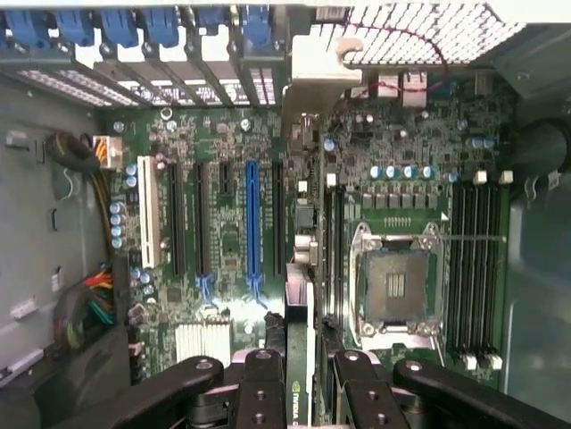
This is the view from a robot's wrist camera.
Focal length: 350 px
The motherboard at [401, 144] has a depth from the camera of 27.6cm.
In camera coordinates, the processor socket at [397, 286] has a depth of 28.6cm.
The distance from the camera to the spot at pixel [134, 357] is 29.0cm.
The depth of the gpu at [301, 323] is 13.0cm.
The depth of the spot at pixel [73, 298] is 22.8cm.
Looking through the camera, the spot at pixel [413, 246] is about 28.2cm away.
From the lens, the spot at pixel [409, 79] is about 24.3cm away.
